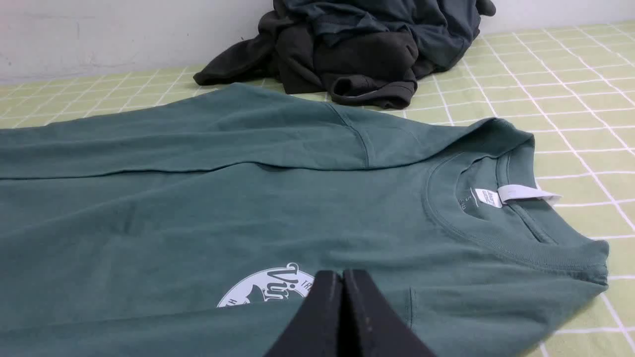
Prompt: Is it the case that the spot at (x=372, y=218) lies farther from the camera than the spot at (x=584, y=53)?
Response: no

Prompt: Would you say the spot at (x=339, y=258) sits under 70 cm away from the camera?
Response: yes

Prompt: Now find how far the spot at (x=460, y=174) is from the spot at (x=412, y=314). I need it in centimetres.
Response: They're about 17.7 cm apart.

